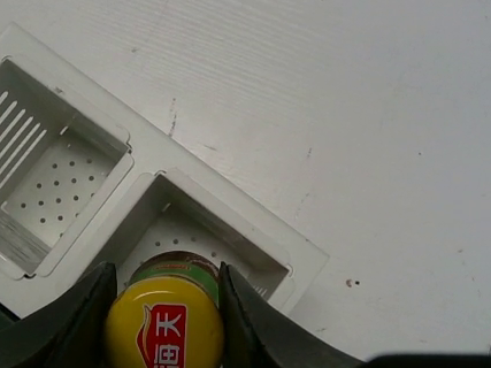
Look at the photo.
1. Is the gap between the fingertips and the red sauce bottle at 163,343 smaller than 80 millimetres?
yes
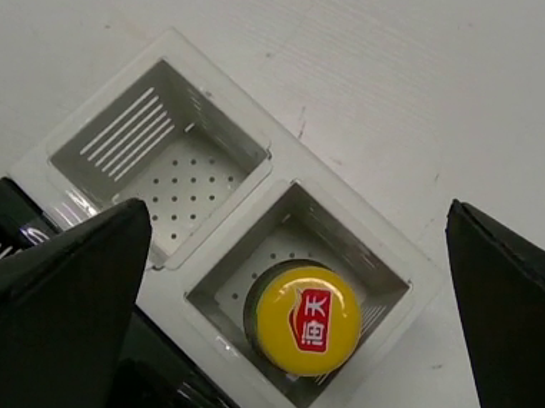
2. Is the gap between the fingertips and the rack at 170,65 smaller than 300 millimetres?
yes
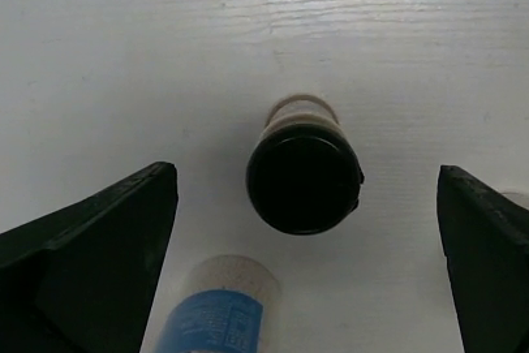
3. Is the gap between the fingertips and the blue-labelled bottle smaller than 50 millimetres?
no
